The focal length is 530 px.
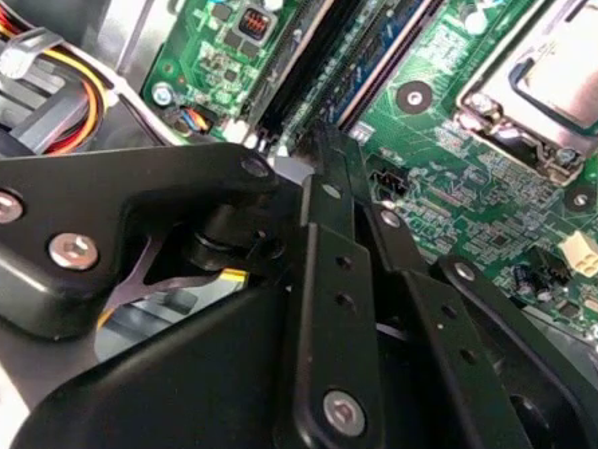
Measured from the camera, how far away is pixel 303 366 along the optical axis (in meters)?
0.071

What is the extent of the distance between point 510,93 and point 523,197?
0.045m

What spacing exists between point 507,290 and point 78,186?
0.188 meters

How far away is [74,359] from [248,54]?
120 millimetres

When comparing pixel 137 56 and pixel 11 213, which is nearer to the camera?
pixel 11 213

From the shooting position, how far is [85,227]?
0.078 m

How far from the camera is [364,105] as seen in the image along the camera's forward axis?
6.93 inches

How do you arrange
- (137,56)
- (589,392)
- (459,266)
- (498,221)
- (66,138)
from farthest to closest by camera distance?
(498,221) → (137,56) → (66,138) → (459,266) → (589,392)

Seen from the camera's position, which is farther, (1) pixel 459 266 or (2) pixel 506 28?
(2) pixel 506 28

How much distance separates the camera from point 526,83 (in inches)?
6.52

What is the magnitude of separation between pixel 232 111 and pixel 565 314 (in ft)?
0.530

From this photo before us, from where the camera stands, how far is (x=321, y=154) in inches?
5.85

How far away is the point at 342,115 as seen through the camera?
177mm

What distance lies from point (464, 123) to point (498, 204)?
0.038 meters

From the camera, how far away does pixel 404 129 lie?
18.3 centimetres

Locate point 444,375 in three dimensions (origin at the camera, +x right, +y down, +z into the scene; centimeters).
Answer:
(2.2, 2.3, 8.3)

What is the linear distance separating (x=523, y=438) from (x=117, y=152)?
0.081 metres

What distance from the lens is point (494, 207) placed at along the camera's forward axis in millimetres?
200

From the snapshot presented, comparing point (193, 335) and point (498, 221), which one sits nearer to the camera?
point (193, 335)

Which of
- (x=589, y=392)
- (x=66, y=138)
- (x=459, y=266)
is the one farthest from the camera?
(x=66, y=138)

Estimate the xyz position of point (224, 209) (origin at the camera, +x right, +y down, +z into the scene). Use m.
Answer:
(-0.015, -0.003, 0.110)

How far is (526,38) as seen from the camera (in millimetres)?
159

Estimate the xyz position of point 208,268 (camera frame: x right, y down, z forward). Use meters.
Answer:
(-0.019, 0.009, 0.113)
